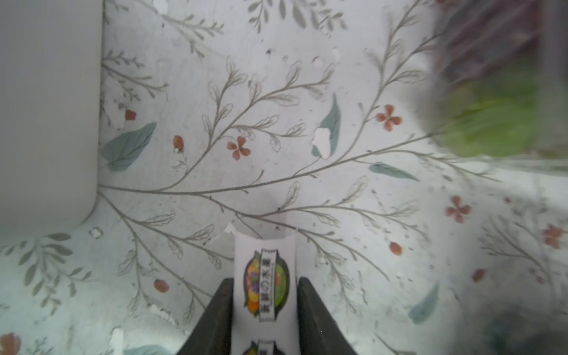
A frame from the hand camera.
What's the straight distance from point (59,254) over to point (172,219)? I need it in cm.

6.0

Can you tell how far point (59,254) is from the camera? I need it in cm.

10.3

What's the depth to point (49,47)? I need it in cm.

9.6

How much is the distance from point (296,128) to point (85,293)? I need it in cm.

13.7

